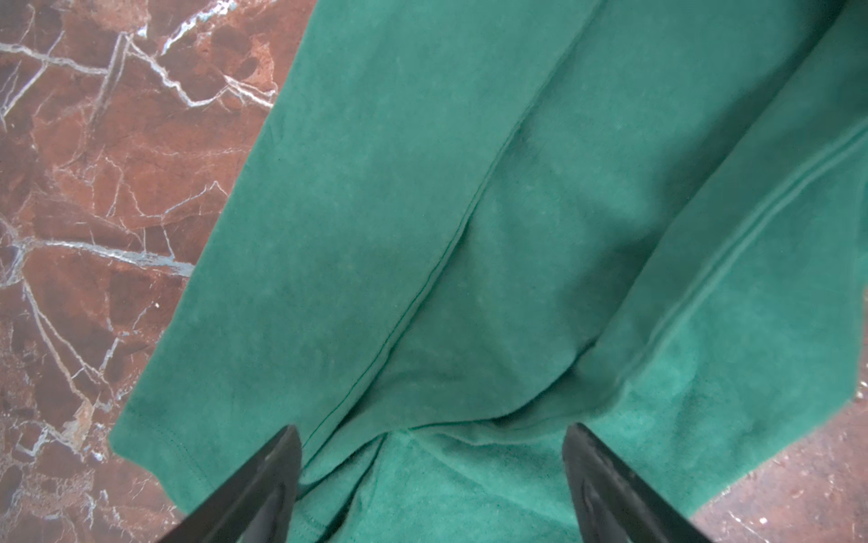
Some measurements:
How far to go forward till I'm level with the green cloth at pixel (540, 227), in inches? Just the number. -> 2.6
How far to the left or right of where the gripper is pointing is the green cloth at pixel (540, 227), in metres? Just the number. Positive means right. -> 0.049
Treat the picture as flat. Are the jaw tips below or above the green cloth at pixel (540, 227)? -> below
